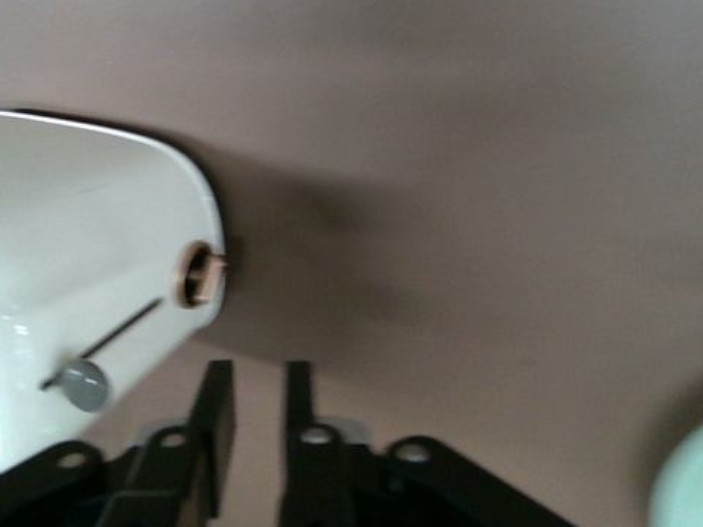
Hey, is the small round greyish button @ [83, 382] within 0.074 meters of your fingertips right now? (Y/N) N
